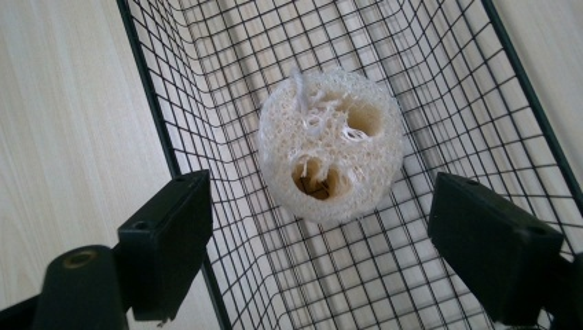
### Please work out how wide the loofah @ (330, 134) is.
5.8 centimeters.

